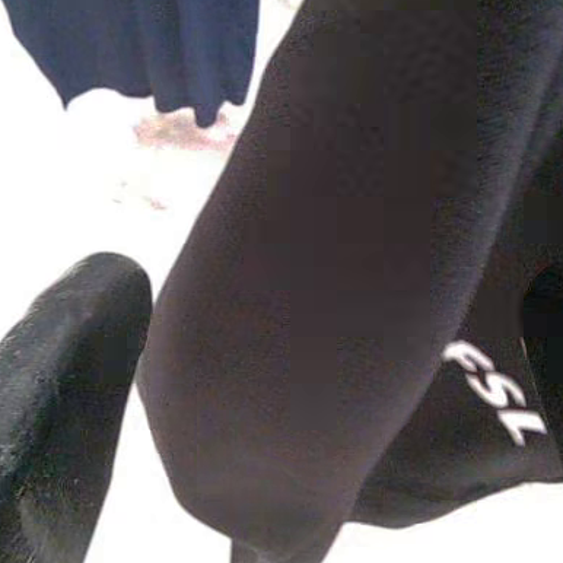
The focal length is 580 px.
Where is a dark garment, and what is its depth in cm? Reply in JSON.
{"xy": [133, 5], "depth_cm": 76.8}
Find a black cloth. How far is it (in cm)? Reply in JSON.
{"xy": [409, 175], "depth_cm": 8.9}
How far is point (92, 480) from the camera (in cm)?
7.6
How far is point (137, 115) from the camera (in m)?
1.019
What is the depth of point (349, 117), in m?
0.090
